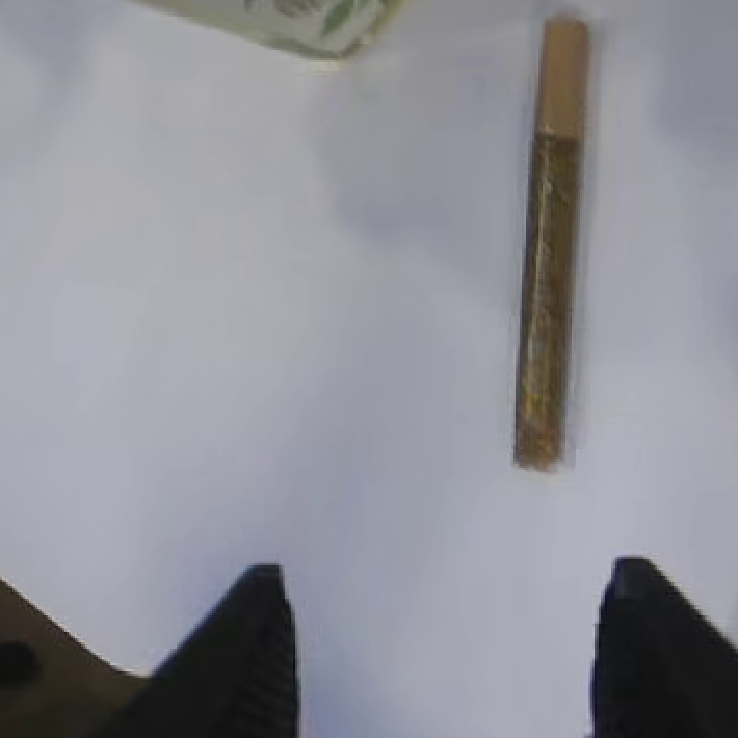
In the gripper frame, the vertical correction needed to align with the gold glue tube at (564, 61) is 3.4 cm up.
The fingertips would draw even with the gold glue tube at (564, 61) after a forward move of 20.3 cm.
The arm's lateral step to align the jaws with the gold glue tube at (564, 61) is 4.0 cm right.
